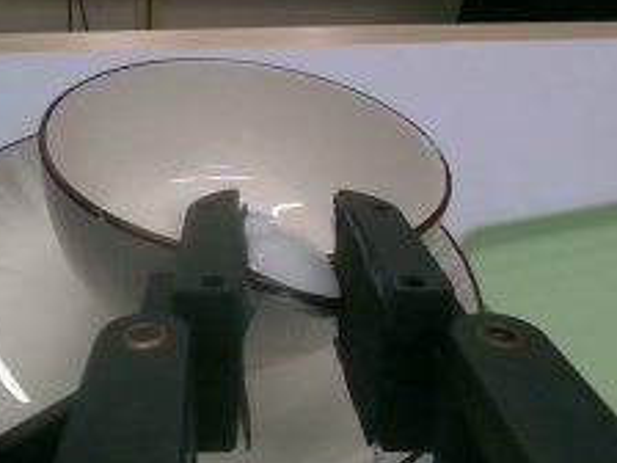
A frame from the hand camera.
Prompt: Please estimate how far the bowl seen at (241, 163) lies from the surface at (472, 150). Measure in meters. Just the number.
Response: 0.177

Prompt: How much further from the lens than the surface at (304, 271) is the bowl seen at (241, 163) (meters)? Just the number.
Response: 0.123

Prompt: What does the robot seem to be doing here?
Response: The gripper seems to be picking up or placing a bowl at a plate.

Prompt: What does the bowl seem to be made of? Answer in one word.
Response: Ceramic

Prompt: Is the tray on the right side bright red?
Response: No, the tray on the right is light green.

Prompt: Estimate how far from the lens the surface at (111, 356) is. Measure in meters. Just the number.
Response: 0.066

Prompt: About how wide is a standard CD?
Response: About 12 centimetres

Prompt: How far into the scene is the surface at (406, 75), counting from the camera (meters)? Just the number.
Response: 0.429

